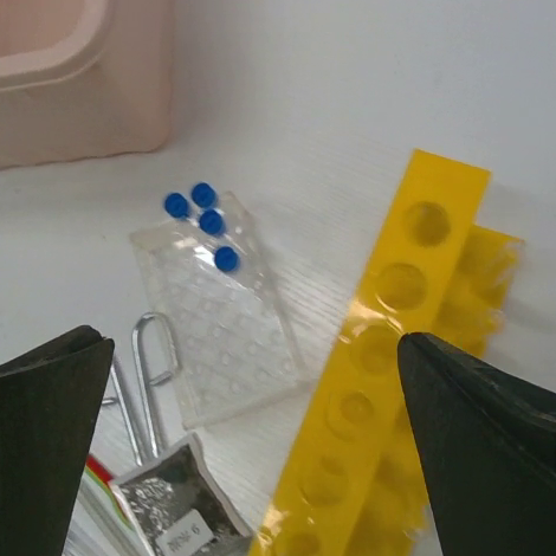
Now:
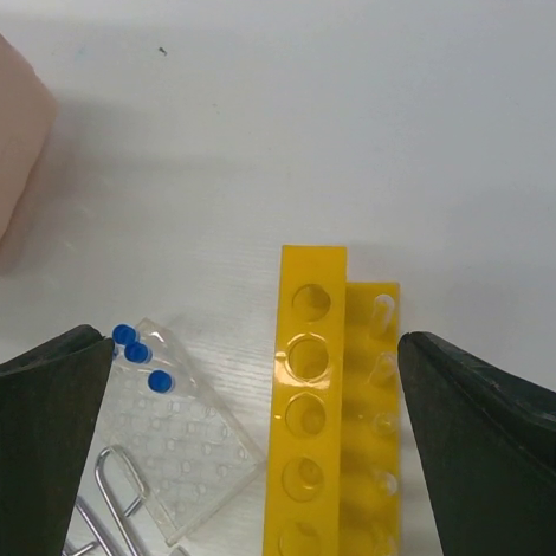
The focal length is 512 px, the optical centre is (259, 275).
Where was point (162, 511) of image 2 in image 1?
[188, 393]
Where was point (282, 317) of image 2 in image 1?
[387, 231]
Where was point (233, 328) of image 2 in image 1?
[320, 233]
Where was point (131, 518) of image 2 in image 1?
[156, 389]
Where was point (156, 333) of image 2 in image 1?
[237, 211]
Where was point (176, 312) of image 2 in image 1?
[264, 197]
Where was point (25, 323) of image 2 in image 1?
[108, 162]
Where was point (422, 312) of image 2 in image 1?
[543, 284]
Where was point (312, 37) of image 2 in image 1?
out of view
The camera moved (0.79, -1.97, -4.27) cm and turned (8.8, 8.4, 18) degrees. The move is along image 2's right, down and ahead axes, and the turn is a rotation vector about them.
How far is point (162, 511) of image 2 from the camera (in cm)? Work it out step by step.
Same point in image 1: (188, 393)
Lens distortion: small
With the camera's turn undone = (188, 393) rotated by (-8.8, -8.4, -18) degrees = (161, 513)
Disparity in y = 513 - 511 = 2 px, too small to triangulate
Depth by eye ≈ 35.6 cm
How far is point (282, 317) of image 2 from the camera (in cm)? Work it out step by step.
Same point in image 1: (387, 231)
Lens distortion: small
With the camera's turn undone = (387, 231) rotated by (-8.8, -8.4, -18) degrees = (303, 284)
Disparity in y = 284 - 317 = -33 px
Pixels from centre = 284 - 275 = 9 px
Depth = (focal length × move down - pixels from centre × move ahead) / disparity = (512 × (-1.97) - 9 × (-4.27)) / (-33) = (-1008.64 - (-38.43)) / (-33) = -970.21 / (-33) = 29.4 cm
